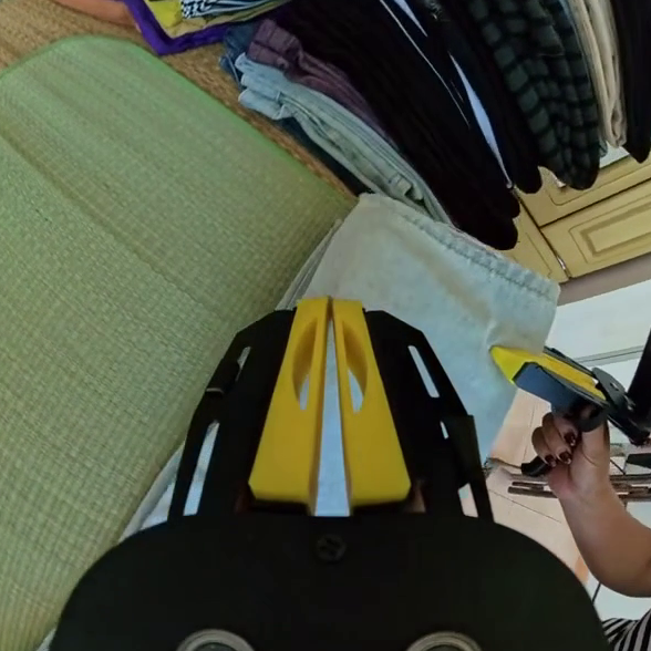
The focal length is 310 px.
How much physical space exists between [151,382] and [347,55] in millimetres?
383

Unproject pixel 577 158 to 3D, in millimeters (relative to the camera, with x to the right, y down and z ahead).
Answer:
(284, -185, 247)

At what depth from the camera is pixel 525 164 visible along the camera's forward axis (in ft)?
0.976

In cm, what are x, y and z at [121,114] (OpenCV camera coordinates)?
(-23.3, -23.4, 25.6)

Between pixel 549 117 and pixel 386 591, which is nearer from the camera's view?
pixel 386 591

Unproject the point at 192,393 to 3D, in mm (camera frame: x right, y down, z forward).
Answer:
(-116, 60, 254)

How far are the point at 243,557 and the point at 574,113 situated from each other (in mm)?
415

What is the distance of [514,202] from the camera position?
0.349 metres

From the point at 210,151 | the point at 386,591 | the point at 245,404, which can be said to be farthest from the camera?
the point at 210,151

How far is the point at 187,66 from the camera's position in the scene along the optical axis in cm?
30.6

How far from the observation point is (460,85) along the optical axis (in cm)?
26.0

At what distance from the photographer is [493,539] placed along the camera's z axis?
1.83 inches

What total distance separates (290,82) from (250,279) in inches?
8.97

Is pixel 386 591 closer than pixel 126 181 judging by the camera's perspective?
Yes

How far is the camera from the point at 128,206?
0.251 metres

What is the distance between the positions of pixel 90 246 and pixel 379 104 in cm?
33.2

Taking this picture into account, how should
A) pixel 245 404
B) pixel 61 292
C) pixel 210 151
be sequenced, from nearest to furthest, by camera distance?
1. pixel 245 404
2. pixel 61 292
3. pixel 210 151

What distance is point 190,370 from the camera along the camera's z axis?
25.7 centimetres

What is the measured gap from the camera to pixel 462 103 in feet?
0.906

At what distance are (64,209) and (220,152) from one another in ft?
0.584

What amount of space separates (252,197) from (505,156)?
0.998 ft

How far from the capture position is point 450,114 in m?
0.285
